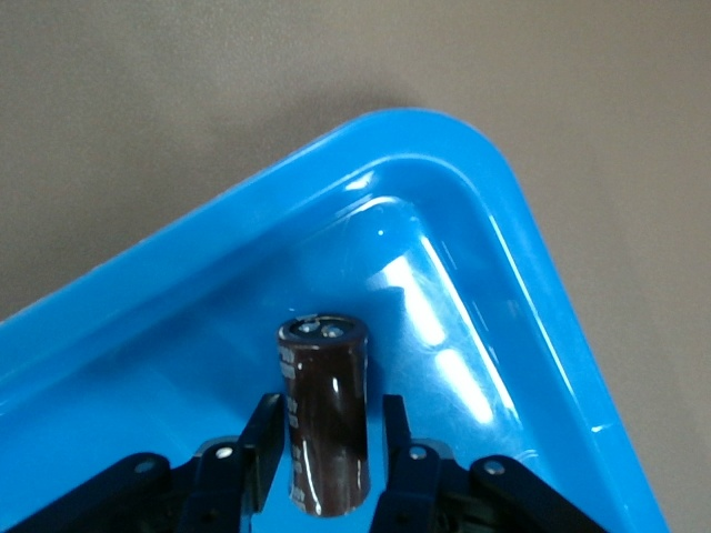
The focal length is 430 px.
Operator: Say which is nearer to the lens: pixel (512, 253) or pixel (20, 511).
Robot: pixel (512, 253)
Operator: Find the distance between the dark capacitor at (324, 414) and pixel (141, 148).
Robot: approximately 10.3cm
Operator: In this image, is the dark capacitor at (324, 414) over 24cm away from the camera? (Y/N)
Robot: N
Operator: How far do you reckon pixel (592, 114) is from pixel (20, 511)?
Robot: approximately 25.0cm
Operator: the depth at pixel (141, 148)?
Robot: approximately 13.7cm
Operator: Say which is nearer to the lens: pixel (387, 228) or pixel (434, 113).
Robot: pixel (434, 113)
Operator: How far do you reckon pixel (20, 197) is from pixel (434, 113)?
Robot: approximately 13.0cm
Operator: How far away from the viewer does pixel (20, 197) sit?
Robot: approximately 13.5cm
